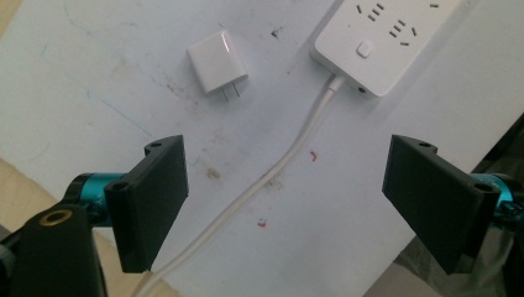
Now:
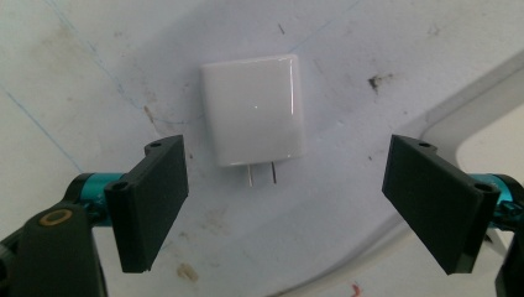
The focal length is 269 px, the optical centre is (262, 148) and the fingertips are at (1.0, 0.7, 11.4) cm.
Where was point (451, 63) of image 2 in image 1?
[309, 11]
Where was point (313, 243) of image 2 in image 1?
[276, 132]
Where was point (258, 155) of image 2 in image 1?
[222, 79]
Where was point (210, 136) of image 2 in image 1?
[199, 79]
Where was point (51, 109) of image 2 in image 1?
[123, 101]
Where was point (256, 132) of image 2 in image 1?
[217, 69]
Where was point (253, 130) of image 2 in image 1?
[216, 69]
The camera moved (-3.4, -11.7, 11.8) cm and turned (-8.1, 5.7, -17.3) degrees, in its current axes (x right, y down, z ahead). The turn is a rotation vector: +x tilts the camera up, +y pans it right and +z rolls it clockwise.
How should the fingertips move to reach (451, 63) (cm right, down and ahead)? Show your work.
Same point in image 1: (309, 11)
Lens distortion: small
With the camera's turn undone = (309, 11) rotated by (8.1, -5.7, 17.3) degrees = (332, -19)
Shift in x = 332 - 451 = -119 px
Pixels from centre = 332 - 262 = 70 px
Depth = (focal length · move right - pixels from centre · move ahead) / shift = (269 · (-3.4) - 70 · 11.8) / (-119) = (-914.6 - 826) / (-119) = -1740.6 / (-119) = 14.6 cm
Right of the camera ≈ 10.4 cm
Down from the camera ≈ -4.7 cm
From the fingertips = (right, down, depth) - fingertips = (10.4, -4.7, 14.6) - (1.0, 0.7, 11.4) = (9.4, -5.4, 3.2) cm
If I closed now, would that point be between the fingertips? no
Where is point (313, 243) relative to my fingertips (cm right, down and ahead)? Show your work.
Same point in image 1: (276, 132)
Lens distortion: small
With the camera's turn undone = (276, 132) rotated by (8.1, -5.7, 17.3) degrees = (260, 95)
Shift in y = 95 - 243 = -148 px
Pixels from centre = 95 - 148 = -53 px
Depth = (focal length · move down - pixels from centre · move ahead) / shift = (269 · (-11.7) - (-53) · 11.8) / (-148) = (-3147.3 - (-625.4)) / (-148) = -2521.9 / (-148) = 17.0 cm
Right of the camera = (x - centre x) · depth / focal length = (313 - 262) · 17.0 / 269 = 3.2 cm
Down from the camera = (y - centre y) · depth / focal length = (243 - 148) · 17.0 / 269 = 6.0 cm
From the fingertips = (right, down, depth) - fingertips = (3.2, 6.0, 17.0) - (1.0, 0.7, 11.4) = (2.2, 5.3, 5.6) cm
If I closed now, would that point be between the fingertips? no
